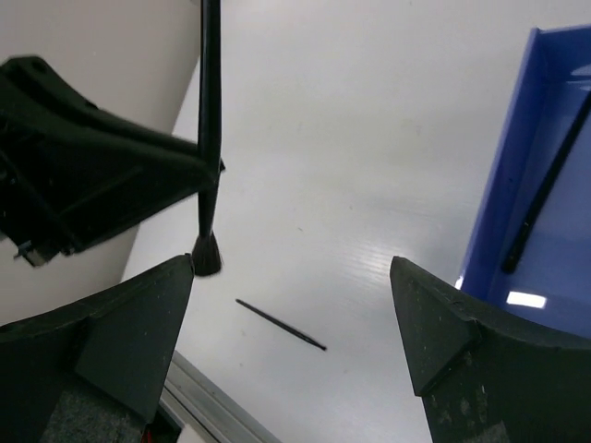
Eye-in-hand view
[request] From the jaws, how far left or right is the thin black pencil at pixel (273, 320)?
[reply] left 1.3 in
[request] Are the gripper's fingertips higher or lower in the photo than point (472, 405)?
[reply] higher
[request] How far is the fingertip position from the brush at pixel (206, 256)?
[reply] 3.5 in
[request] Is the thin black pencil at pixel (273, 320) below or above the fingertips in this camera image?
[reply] below
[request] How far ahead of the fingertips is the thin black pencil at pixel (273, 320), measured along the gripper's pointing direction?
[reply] 4.5 in
